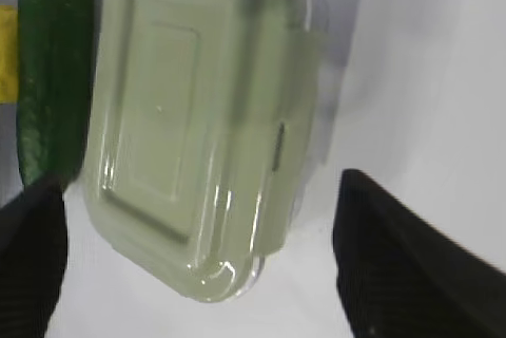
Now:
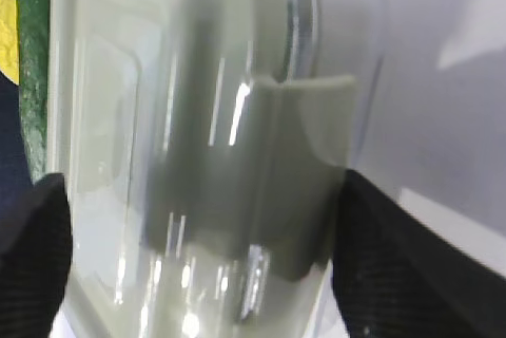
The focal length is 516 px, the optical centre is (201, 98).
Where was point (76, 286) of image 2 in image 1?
[130, 205]
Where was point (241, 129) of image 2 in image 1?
[281, 54]
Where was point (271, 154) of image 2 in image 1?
[295, 64]
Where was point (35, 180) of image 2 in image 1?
[26, 179]
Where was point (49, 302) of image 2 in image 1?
on the gripper
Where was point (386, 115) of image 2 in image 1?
[328, 68]
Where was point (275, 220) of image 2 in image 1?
[295, 104]
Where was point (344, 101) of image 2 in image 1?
[323, 41]
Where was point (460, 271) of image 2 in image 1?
on the gripper
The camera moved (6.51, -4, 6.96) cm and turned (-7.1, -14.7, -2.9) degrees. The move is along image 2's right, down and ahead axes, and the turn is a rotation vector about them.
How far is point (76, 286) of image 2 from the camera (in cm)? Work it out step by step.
In image 1: (130, 205)
Lens distortion: small
With the camera's turn undone = (130, 205) rotated by (7.1, 14.7, 2.9) degrees = (260, 139)
Parallax in x = 260 - 76 = 184 px
Pixels from centre = 260 - 201 = 59 px
Depth = (focal length * move right - pixels from centre * move ahead) / parallax = (516 * 6.51 - 59 * 6.96) / 184 = (3359.16 - 410.64) / 184 = 2948.52 / 184 = 16.0 cm
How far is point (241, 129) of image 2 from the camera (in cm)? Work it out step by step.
In image 1: (281, 54)
Lens distortion: small
With the camera's turn undone = (281, 54) rotated by (7.1, 14.7, 2.9) degrees = (433, -10)
Parallax in x = 433 - 241 = 192 px
Pixels from centre = 433 - 201 = 232 px
Depth = (focal length * move right - pixels from centre * move ahead) / parallax = (516 * 6.51 - 232 * 6.96) / 192 = (3359.16 - 1614.72) / 192 = 1744.44 / 192 = 9.1 cm
